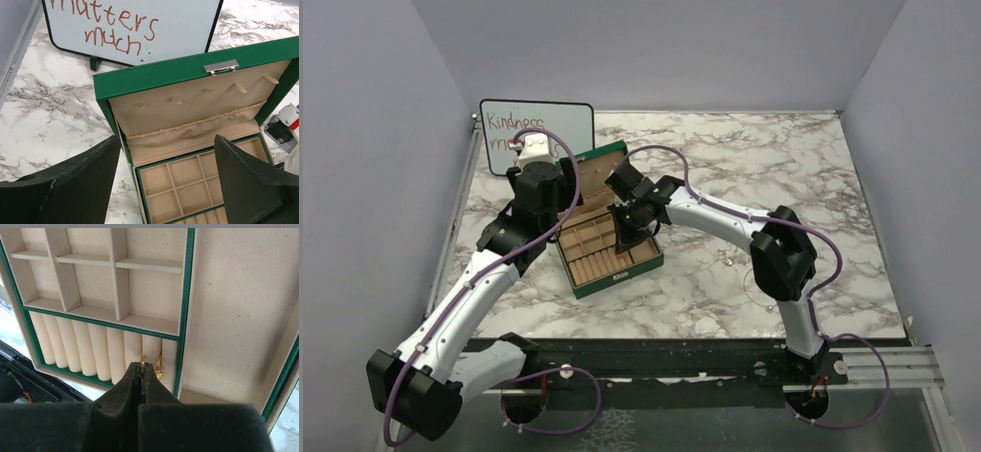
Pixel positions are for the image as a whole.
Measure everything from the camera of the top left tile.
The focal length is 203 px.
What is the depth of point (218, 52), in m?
0.200
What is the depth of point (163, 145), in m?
0.322
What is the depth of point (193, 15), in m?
0.326
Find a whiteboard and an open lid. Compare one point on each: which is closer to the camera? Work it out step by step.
Whiteboard: at (131, 23), depth ≈ 34.9 cm
Open lid: at (187, 98), depth ≈ 23.9 cm
Comparison: 23.9 < 34.9
Answer: open lid
